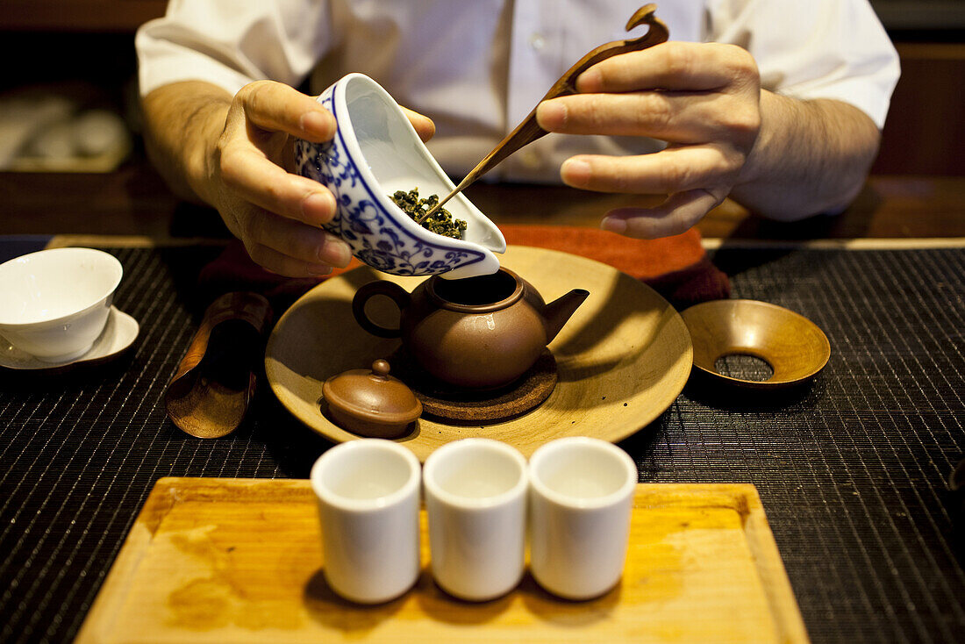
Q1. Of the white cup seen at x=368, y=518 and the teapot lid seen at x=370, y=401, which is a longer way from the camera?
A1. teapot lid

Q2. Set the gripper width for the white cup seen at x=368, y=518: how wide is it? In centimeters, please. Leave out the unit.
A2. 3.9

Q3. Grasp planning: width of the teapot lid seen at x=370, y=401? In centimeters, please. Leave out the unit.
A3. 4.9

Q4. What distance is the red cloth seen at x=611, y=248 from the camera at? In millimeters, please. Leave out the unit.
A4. 699

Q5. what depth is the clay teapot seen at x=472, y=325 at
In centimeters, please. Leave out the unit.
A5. 51.3

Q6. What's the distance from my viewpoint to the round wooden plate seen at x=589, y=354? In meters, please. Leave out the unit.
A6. 0.581

